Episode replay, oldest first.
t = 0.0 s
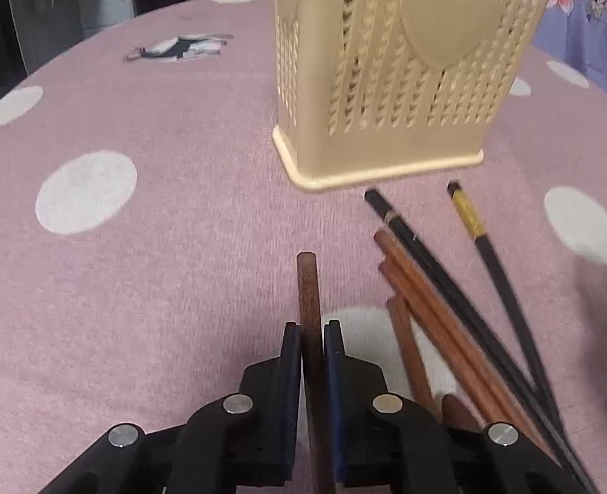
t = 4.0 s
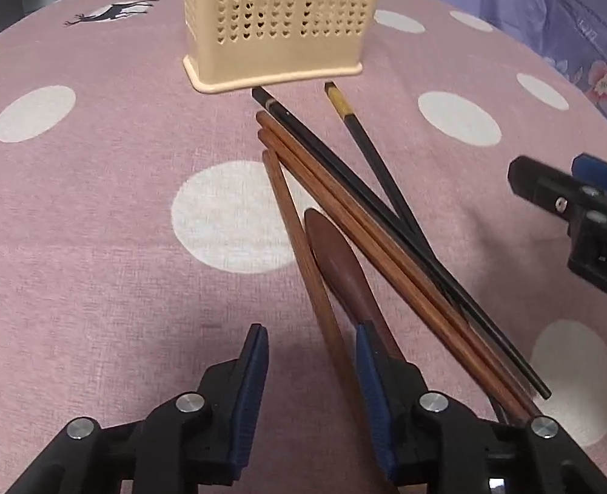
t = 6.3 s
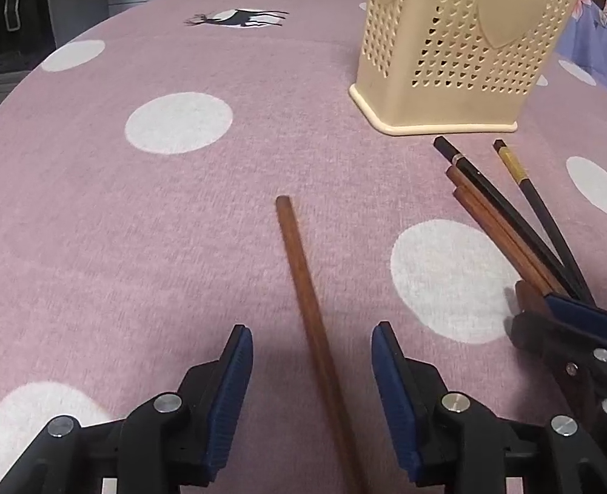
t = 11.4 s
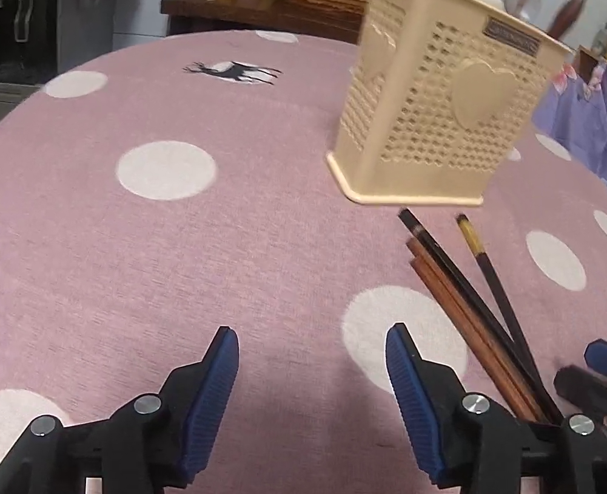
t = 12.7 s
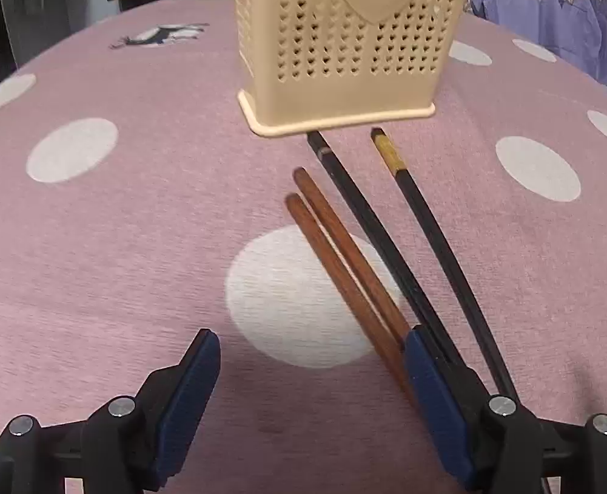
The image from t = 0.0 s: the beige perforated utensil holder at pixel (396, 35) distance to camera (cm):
13.8
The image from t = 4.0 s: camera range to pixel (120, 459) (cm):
6.5
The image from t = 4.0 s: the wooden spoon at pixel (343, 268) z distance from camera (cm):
14.9
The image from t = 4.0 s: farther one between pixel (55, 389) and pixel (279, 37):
pixel (279, 37)
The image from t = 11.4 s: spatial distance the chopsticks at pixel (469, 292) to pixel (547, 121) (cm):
75.2
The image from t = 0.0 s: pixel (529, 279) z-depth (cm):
16.9
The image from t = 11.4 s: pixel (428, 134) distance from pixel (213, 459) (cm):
22.3
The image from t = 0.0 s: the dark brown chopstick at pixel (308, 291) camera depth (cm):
13.7
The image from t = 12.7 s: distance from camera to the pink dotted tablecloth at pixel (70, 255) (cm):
15.6
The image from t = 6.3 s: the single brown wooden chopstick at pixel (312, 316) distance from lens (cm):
14.6
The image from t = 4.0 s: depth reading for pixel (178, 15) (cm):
31.6
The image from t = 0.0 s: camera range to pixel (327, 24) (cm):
12.7
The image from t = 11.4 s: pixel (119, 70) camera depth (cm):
34.6
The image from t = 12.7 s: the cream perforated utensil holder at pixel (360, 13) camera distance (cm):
16.8
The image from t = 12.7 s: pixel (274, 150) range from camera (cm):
21.0
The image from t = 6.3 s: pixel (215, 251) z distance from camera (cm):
16.3
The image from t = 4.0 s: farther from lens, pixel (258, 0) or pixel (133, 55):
pixel (133, 55)
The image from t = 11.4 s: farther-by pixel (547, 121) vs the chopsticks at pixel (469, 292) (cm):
49.3
